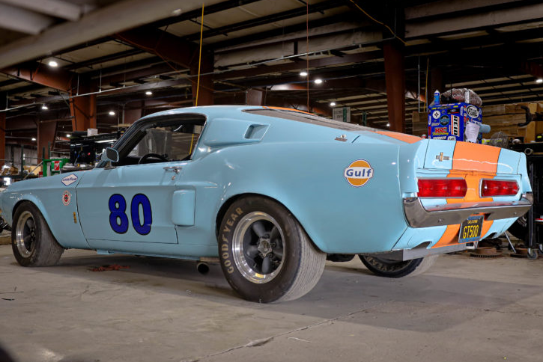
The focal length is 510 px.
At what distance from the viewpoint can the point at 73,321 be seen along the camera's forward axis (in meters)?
2.80

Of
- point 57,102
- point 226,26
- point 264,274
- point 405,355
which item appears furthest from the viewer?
point 57,102

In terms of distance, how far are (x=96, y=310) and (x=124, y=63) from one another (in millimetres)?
14880

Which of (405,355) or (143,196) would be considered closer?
(405,355)

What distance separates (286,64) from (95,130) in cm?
618

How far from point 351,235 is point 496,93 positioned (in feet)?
62.9

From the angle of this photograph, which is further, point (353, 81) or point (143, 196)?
point (353, 81)

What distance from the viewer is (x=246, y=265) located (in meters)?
3.33

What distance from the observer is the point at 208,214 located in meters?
3.51

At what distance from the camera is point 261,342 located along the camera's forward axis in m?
2.46

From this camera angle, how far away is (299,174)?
3.02m

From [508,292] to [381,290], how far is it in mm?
929

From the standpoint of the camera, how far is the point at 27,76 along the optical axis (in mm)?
16002

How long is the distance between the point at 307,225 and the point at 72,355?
1.44m

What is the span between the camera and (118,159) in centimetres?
419

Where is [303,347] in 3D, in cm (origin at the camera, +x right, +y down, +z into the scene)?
(15, 79, 241)

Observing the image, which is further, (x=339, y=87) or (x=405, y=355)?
(x=339, y=87)

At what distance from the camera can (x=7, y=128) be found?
28.9m

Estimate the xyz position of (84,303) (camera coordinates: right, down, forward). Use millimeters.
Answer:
(-1215, 794, 3260)

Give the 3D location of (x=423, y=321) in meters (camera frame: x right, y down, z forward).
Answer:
(0.86, 0.80, 2.91)

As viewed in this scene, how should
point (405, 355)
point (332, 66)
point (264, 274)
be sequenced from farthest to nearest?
point (332, 66)
point (264, 274)
point (405, 355)

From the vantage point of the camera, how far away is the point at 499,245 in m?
6.89

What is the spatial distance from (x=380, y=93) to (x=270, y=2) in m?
8.20
